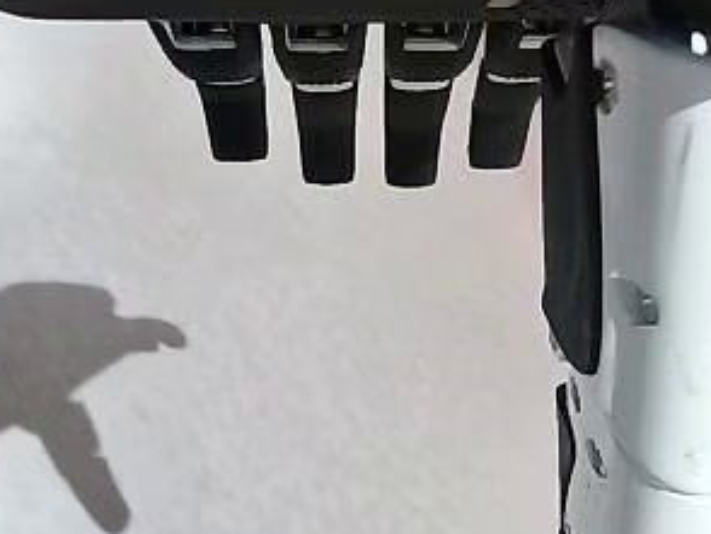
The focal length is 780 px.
Ranking the surface at <477, 387> and the surface at <233, 494> by depth, the farther comes out as the surface at <477, 387>.
Of the two, the surface at <204, 523> and the surface at <366, 189>, the one nearest the camera is the surface at <204, 523>.
The range from the camera to the surface at <206, 192> is 60.4 centimeters.
The surface at <460, 402> has a depth from the camera of 66.1 centimeters.
A string stretched from the surface at <477, 387> to the surface at <204, 523> would measure 25.9 centimeters.
In this image, the depth of the surface at <32, 426> is roughly 49.6 centimeters.
The estimated distance from the surface at <366, 189> to the surface at <233, 494> is 27.8 centimeters.
